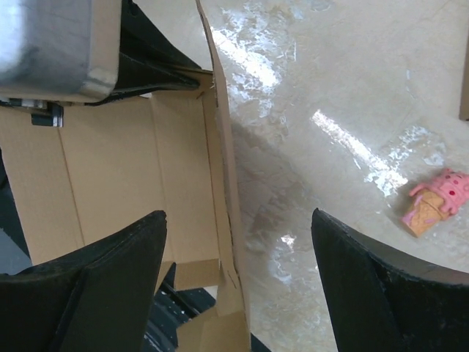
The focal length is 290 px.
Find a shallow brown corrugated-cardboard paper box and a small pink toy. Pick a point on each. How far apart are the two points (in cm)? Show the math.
Shallow brown corrugated-cardboard paper box: pixel (127, 159), depth ≈ 27.2 cm
Small pink toy: pixel (438, 199), depth ≈ 25.2 cm
Offset across the image ≈ 28.4 cm
Depth offset = 27.2 − 25.2 = 2.0 cm
Straight-line distance = √(offset across the image² + depth offset²) = √(28.4² + 2.0²) = 28.5 cm
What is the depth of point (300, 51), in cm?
30.4
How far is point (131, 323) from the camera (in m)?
0.100
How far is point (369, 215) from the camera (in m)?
0.300
